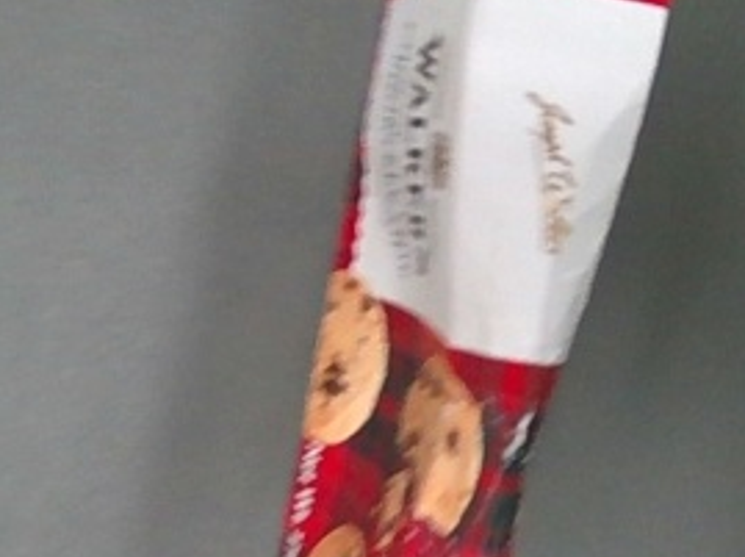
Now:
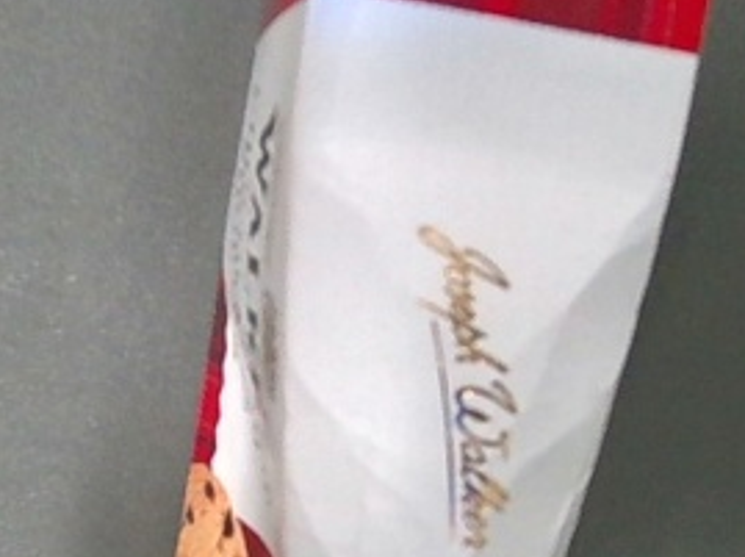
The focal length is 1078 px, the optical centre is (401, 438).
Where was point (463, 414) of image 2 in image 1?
[549, 187]
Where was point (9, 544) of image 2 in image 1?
[219, 325]
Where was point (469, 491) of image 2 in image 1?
[551, 226]
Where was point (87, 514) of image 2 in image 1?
[269, 306]
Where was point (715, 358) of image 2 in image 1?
[673, 211]
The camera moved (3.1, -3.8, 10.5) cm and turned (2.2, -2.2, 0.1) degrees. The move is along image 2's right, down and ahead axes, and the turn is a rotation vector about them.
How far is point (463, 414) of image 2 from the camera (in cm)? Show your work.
Match in image 1: (549, 187)
Lens distortion: small
With the camera's turn undone = (549, 187) rotated by (-2.2, 2.2, -0.1) degrees = (590, 229)
Shift in y = 229 - 414 = -185 px
Pixels from centre = 229 - 438 = -209 px
Depth = (focal length * move down - pixels from centre * move ahead) / shift = (1078 * (-3.8) - (-209) * 10.5) / (-185) = (-4096.4 - (-2194.5)) / (-185) = -1901.9 / (-185) = 10.3 cm
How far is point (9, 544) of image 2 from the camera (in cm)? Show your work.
Match in image 1: (219, 325)
Lens distortion: small
With the camera's turn undone = (219, 325) rotated by (-2.2, 2.2, -0.1) degrees = (262, 368)
Shift in x = 262 - 9 = 253 px
Pixels from centre = 262 - 401 = -139 px
Depth = (focal length * move right - pixels from centre * move ahead) / shift = (1078 * 3.1 - (-139) * 10.5) / 253 = (3341.8 - (-1459.5)) / 253 = 4801.3 / 253 = 19.0 cm
